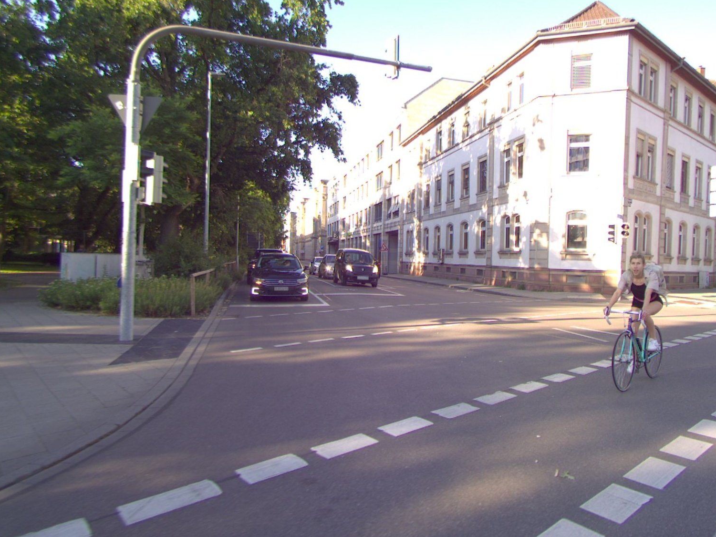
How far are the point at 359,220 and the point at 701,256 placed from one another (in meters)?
43.4

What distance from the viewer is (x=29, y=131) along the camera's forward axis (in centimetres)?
1923

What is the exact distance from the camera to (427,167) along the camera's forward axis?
1545 inches

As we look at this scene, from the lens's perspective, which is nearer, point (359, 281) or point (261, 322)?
point (261, 322)

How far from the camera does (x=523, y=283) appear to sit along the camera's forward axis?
2405 centimetres

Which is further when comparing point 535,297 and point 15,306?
point 535,297

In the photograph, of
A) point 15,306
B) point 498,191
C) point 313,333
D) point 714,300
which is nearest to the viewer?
point 313,333

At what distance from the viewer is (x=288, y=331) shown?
9.11 metres

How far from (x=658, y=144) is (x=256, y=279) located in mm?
21617

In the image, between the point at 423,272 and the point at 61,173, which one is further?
the point at 423,272

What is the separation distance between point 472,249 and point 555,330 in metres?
21.7

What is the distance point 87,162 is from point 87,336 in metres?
5.88

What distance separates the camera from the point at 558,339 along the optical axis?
846 centimetres

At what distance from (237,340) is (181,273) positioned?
7523mm

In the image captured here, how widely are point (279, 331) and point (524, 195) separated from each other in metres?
18.8

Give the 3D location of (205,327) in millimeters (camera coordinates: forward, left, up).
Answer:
(9384, 2946, -1109)

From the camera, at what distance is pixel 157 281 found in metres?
13.3

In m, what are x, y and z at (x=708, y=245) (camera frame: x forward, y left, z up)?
(29.28, -22.50, 1.39)

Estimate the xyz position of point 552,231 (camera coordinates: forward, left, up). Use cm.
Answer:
(2271, -953, 174)

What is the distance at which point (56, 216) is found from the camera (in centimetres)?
5650

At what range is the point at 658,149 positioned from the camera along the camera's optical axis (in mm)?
23579

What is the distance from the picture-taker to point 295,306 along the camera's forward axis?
43.3 ft

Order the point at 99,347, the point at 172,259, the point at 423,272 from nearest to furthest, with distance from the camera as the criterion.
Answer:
the point at 99,347 → the point at 172,259 → the point at 423,272
